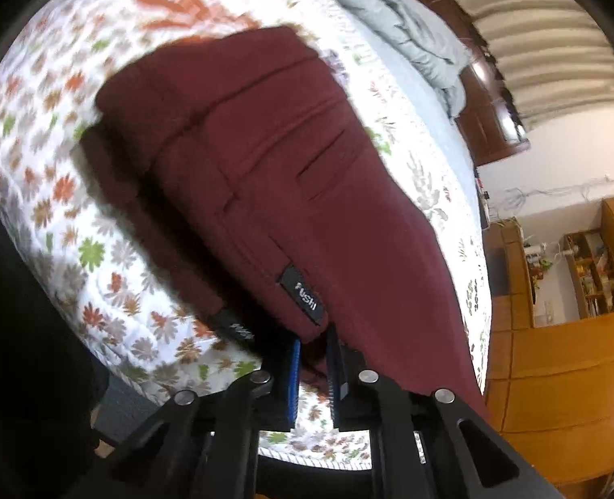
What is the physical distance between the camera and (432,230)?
0.281 meters

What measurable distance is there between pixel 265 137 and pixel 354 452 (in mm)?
262

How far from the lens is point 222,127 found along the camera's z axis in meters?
0.094

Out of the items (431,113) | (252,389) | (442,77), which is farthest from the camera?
(442,77)

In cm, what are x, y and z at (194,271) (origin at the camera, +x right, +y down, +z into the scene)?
(-4.6, 0.9, 9.4)

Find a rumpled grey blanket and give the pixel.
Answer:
[414, 34]

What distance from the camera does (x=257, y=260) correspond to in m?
0.095

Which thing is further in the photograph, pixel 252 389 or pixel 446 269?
pixel 446 269

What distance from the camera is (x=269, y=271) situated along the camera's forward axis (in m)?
0.099

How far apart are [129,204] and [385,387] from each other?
11.5cm

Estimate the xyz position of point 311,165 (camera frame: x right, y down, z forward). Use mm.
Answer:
(3, -50, 143)

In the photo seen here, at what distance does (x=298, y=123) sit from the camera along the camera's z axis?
136 millimetres

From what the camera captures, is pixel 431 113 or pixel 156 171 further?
pixel 431 113

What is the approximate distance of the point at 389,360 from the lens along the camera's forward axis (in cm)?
18.3

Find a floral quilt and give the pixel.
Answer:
[50,216]

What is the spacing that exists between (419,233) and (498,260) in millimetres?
2207

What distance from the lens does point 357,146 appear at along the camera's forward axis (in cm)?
18.0

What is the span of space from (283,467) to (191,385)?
10.7 cm

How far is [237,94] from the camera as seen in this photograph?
10.2cm
